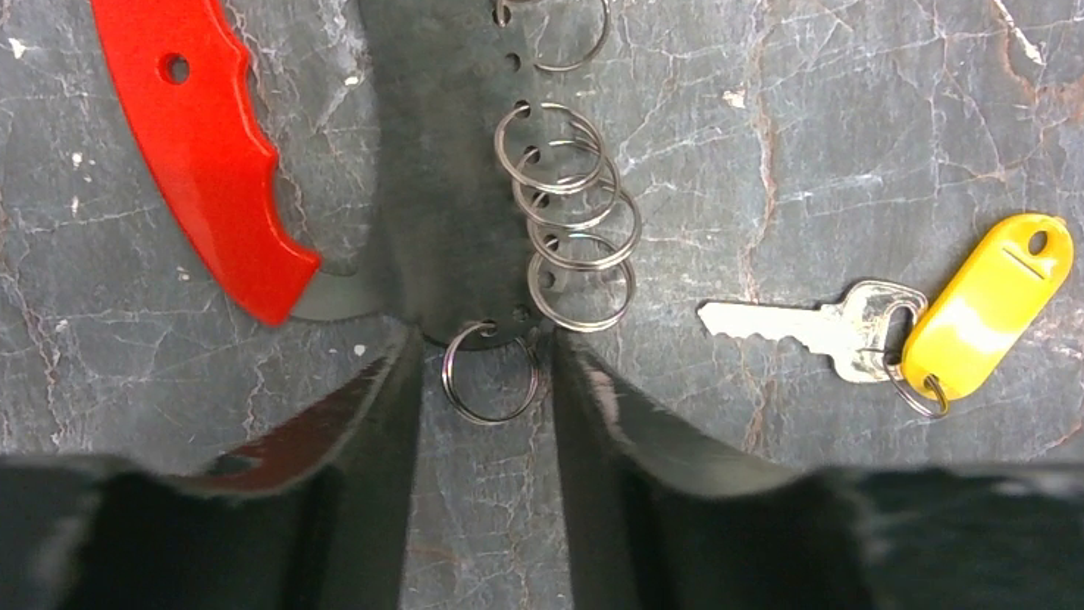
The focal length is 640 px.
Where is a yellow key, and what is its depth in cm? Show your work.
Position in the image: (1012, 272)
Edge pixels: (919, 391), (1057, 217)
Size in pixels = sqrt((1057 - 919)**2 + (391 - 217)**2) = 222 px
Physical size ~ 4.9 cm
Depth = focal length * physical size / size in pixels = 640 * 4.9 / 222 = 14.1 cm
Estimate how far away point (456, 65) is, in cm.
13.9
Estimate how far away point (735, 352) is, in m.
0.152
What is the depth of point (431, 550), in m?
0.165
